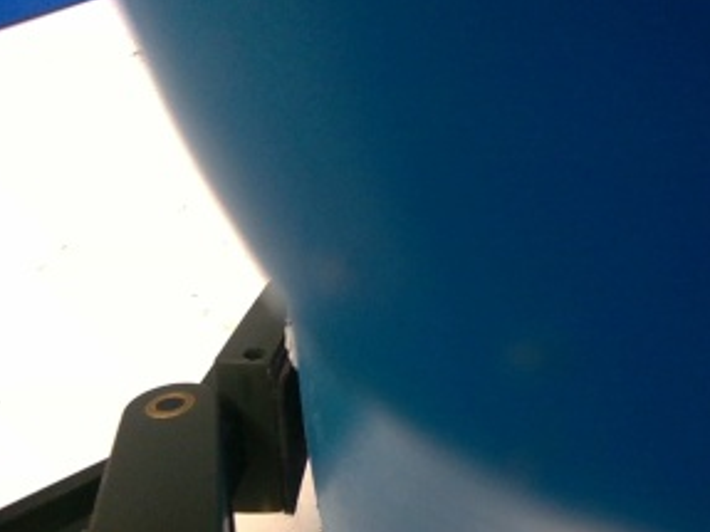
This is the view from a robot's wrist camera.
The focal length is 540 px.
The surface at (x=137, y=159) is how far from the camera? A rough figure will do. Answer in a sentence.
The surface at (x=137, y=159) sits 24 centimetres from the camera.
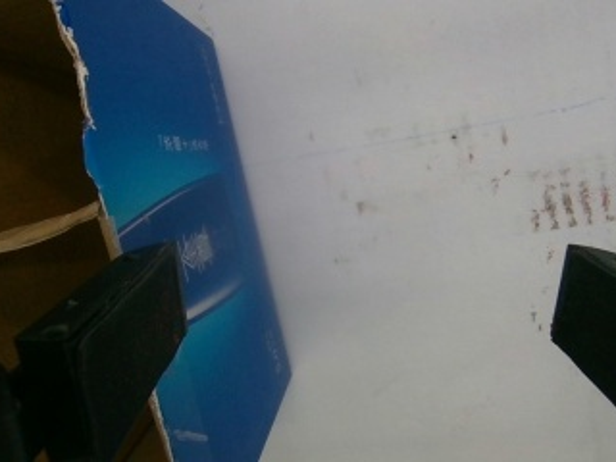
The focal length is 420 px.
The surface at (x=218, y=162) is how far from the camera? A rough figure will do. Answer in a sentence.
The surface at (x=218, y=162) sits 25 centimetres from the camera.
